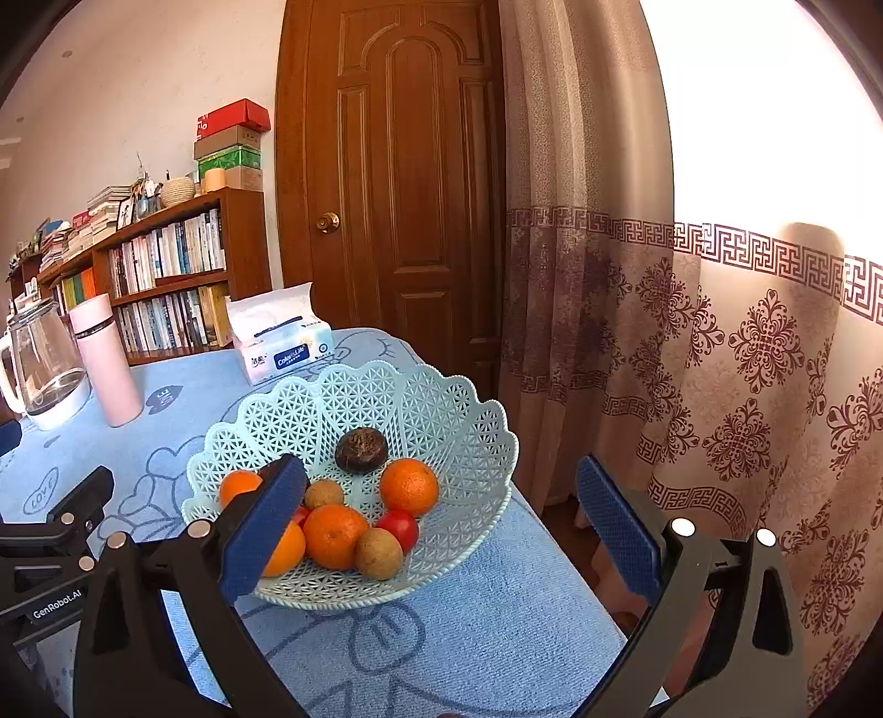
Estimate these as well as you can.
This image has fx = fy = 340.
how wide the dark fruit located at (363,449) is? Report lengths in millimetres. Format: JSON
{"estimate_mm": 40}
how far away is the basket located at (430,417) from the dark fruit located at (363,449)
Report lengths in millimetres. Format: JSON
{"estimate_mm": 61}
